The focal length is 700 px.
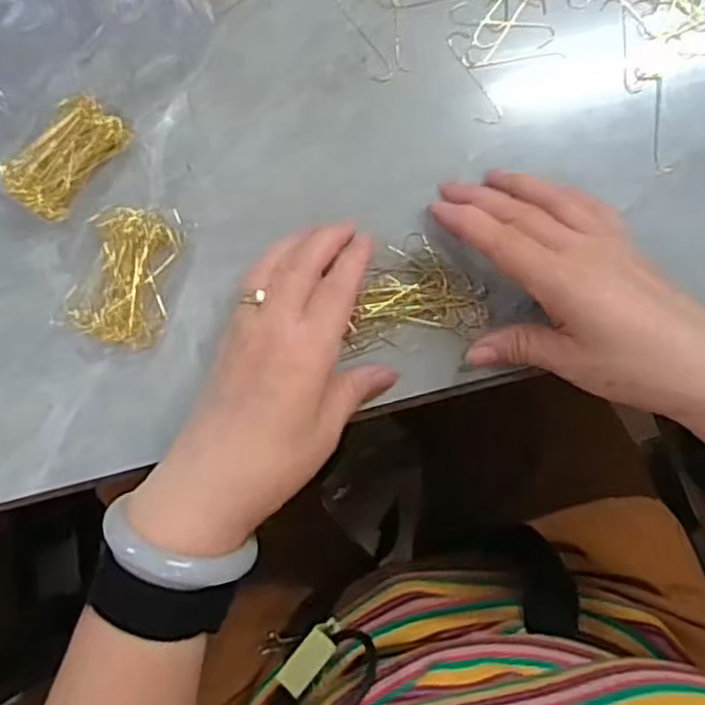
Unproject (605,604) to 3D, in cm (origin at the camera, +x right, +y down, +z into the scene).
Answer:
(15.6, 15.3, 45.5)

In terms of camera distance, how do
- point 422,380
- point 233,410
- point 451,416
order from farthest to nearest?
point 451,416 → point 422,380 → point 233,410

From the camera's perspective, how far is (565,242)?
0.33m

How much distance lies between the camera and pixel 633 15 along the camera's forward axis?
1.334ft

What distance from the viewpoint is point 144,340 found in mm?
380

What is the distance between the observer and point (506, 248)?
1.089 ft

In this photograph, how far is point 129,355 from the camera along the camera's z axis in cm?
38.0

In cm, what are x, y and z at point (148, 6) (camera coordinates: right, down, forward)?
(-12.5, -21.2, 40.9)

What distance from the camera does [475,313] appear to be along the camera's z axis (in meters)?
0.38

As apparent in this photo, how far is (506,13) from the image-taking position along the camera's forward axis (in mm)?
408

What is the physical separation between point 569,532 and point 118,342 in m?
0.39

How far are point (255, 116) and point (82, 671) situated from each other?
0.29m

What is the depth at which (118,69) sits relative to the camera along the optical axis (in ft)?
1.34

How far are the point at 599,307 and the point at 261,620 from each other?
348 millimetres

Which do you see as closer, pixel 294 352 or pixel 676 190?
pixel 294 352

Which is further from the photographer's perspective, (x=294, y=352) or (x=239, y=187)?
(x=239, y=187)

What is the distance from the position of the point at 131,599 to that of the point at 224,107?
26.5cm

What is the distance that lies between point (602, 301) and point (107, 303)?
0.825 ft

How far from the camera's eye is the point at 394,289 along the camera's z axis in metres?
0.38

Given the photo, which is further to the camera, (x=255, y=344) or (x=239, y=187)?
(x=239, y=187)

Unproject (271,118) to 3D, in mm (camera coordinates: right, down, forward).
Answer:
(-47, -137, 399)

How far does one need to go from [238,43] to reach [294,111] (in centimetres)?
5.8

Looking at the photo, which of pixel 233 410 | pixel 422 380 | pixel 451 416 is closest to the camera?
pixel 233 410
